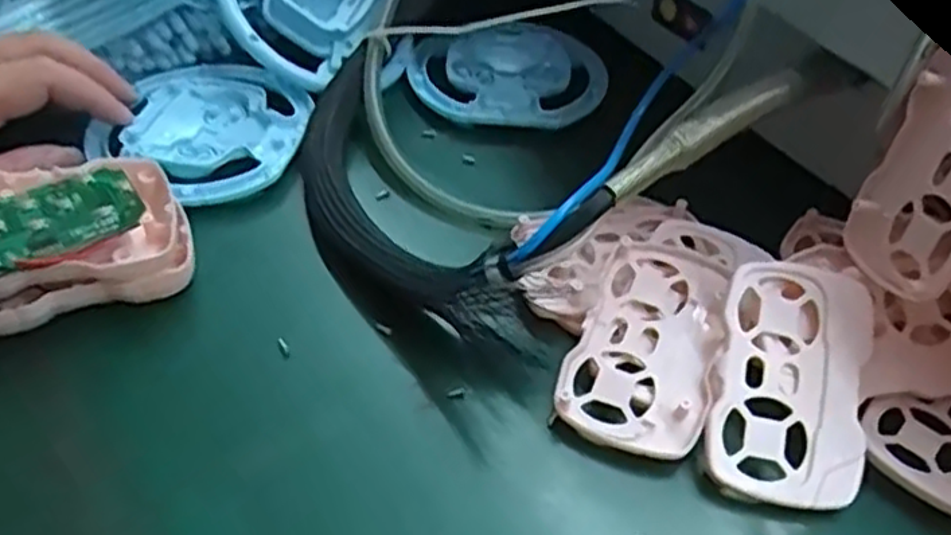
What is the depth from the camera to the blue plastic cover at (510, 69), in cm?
43.3
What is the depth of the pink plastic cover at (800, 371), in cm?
29.6
